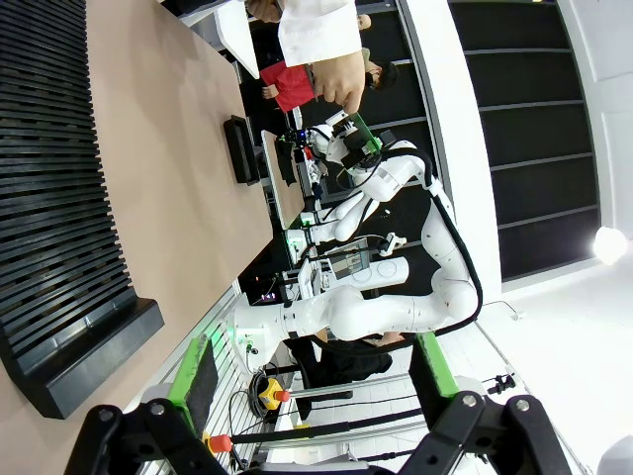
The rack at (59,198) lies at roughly 255 millimeters from the camera.
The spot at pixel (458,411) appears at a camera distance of 97 millimeters.
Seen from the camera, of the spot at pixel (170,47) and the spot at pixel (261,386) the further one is the spot at pixel (261,386).
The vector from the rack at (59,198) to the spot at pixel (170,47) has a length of 469 millimeters.
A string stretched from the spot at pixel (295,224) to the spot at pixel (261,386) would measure 1623 millimeters.
